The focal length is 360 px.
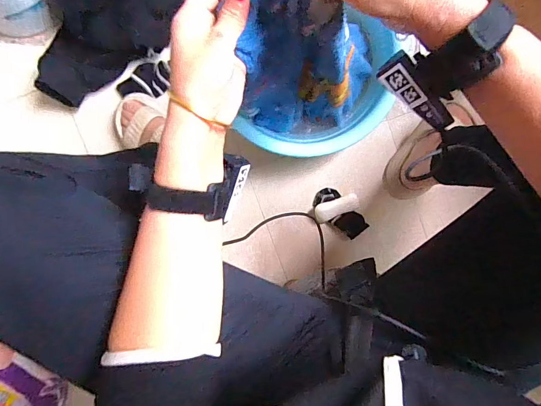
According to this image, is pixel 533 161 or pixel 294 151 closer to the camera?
pixel 533 161

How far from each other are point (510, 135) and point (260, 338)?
294mm

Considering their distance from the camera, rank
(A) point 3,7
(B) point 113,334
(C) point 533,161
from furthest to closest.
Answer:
(A) point 3,7
(B) point 113,334
(C) point 533,161

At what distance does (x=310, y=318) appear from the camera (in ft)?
1.365

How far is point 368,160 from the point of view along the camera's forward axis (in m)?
0.683

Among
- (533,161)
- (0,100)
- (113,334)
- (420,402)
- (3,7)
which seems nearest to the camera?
(420,402)

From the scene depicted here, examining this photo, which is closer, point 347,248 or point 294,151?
point 294,151

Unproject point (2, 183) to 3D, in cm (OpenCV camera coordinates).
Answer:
(-20.6, -1.6, 28.7)

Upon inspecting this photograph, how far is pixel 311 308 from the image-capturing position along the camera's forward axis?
43.1 centimetres

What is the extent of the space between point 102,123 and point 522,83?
0.704 metres

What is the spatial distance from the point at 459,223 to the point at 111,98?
2.115 ft

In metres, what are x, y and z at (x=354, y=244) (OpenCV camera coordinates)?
(0.166, 0.078, 0.706)

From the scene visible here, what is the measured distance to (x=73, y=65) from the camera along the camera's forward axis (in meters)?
0.653

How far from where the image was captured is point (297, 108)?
0.586 meters

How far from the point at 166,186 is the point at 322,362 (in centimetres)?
22.8

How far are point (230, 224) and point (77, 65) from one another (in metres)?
0.408

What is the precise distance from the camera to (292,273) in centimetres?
73.4

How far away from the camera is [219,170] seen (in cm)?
32.1

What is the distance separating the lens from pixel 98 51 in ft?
2.143

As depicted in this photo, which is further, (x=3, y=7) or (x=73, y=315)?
(x=3, y=7)

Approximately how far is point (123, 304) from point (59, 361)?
0.073 metres

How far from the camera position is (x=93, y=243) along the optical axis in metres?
0.334

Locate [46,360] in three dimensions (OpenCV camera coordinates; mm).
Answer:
(-179, 125, 311)
